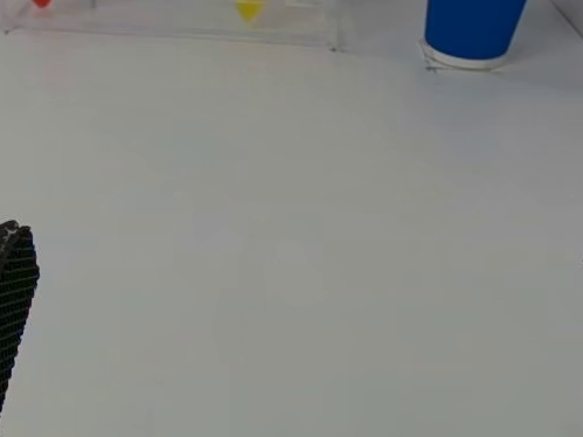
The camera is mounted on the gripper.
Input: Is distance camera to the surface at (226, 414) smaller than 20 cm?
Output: no
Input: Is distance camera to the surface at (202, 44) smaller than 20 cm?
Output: no
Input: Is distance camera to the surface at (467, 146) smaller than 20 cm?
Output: no
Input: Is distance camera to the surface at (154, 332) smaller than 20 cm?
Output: no
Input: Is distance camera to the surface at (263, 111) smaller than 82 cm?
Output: yes
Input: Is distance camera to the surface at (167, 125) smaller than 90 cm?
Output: yes
